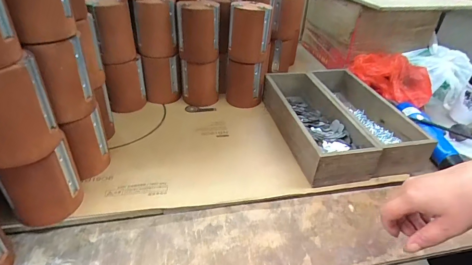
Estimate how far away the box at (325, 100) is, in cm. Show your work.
Edges: (284, 139), (434, 139)
Physical size ≈ 29.2 cm
Size in the image = 434 - 284 = 150 px
Focal length ≈ 290 px
Depth = focal length * physical size / size in the image = 290 * 29.2 / 150 = 56.5 cm
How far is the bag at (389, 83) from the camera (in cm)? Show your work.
Edges: (356, 56), (430, 98)
Physical size ≈ 20.8 cm
Size in the image = sqrt((430 - 356)^2 + (98 - 56)^2) = 85 px
Depth = focal length * physical size / size in the image = 290 * 20.8 / 85 = 71.0 cm
